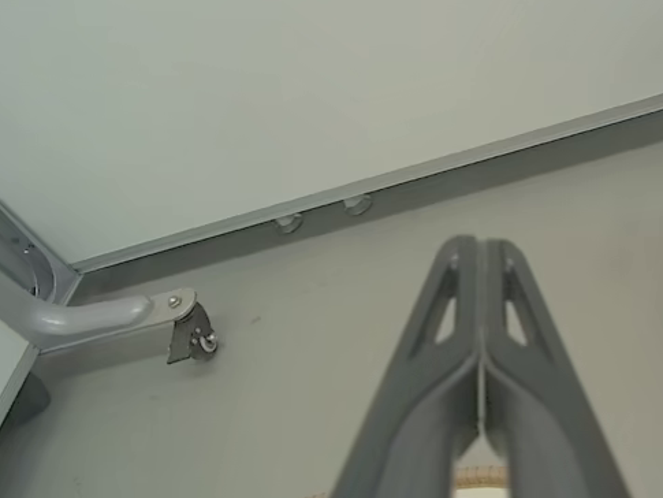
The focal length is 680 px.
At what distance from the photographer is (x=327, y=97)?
67.8cm

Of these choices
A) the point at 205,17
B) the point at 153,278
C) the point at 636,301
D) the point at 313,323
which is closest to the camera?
the point at 636,301

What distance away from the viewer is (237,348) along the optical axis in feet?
2.521

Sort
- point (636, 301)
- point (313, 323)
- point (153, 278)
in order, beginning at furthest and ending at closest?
point (153, 278) → point (313, 323) → point (636, 301)

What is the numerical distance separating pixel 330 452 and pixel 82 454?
299mm

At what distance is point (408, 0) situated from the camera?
0.594m

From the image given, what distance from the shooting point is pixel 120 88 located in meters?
0.703

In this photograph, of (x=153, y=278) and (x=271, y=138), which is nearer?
(x=271, y=138)

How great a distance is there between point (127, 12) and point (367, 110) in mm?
238

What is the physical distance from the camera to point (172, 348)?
2.475 feet

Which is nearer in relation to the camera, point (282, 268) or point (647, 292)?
point (647, 292)

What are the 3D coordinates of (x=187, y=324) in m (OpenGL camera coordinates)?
(-0.149, -0.080, -0.760)

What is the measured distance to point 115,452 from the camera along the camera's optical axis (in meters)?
0.748

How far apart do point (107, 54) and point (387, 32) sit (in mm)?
272

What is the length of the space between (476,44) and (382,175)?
0.188 meters

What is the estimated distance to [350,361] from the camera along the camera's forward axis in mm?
675

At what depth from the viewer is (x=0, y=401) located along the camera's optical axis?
2.496ft

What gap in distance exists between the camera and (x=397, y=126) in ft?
2.266

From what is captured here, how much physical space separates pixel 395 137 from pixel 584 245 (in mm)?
226

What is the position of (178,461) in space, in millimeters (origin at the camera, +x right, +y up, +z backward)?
(-144, -205, -699)

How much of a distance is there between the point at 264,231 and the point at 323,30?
33.4cm

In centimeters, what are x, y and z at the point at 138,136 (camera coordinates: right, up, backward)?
(-19.9, 12.0, -74.2)

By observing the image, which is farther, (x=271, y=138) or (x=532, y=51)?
(x=271, y=138)
